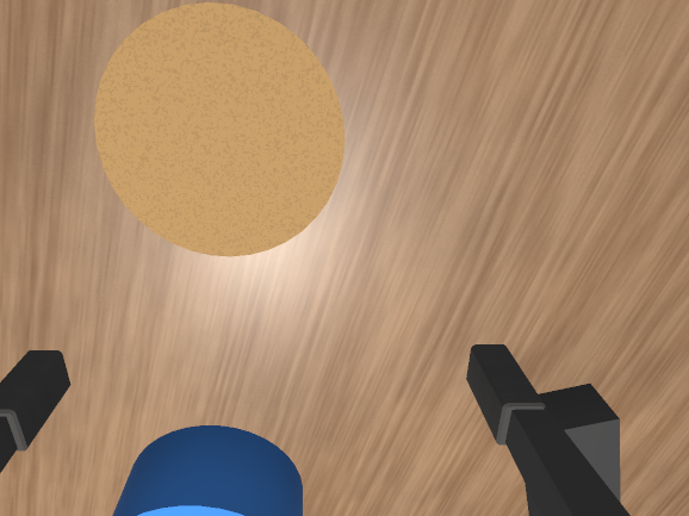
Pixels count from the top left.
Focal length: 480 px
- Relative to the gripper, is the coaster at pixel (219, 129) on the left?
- Yes
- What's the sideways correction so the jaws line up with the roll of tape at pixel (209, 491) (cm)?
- 3.4cm to the left
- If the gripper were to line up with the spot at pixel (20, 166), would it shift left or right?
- Left
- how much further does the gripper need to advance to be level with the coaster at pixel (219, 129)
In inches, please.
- 3.8in
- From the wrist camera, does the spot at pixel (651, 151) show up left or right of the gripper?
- Right
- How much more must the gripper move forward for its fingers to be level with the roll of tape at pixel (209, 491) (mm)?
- 60mm
